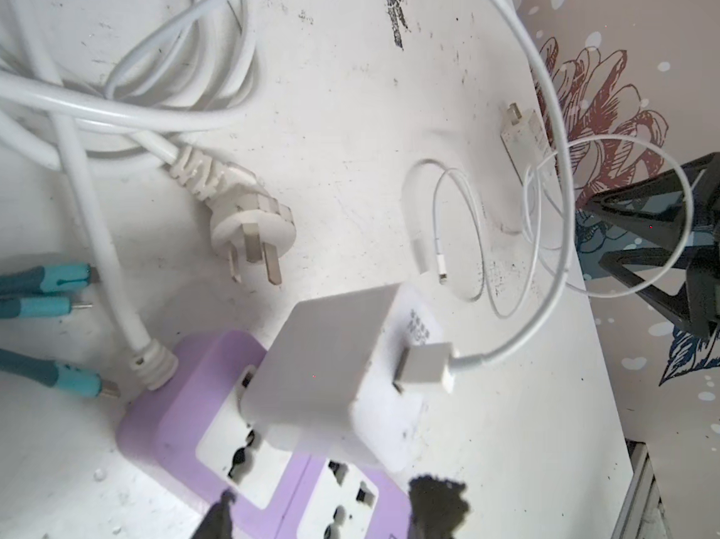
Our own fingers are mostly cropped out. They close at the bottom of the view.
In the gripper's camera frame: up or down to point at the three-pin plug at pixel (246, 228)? Up
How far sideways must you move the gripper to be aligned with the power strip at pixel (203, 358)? Left 0.036 meters
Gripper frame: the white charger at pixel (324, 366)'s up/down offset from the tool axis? Up 0.011 meters
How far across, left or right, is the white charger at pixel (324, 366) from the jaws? Right 0.003 meters
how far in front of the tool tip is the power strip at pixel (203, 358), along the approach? 0.052 meters
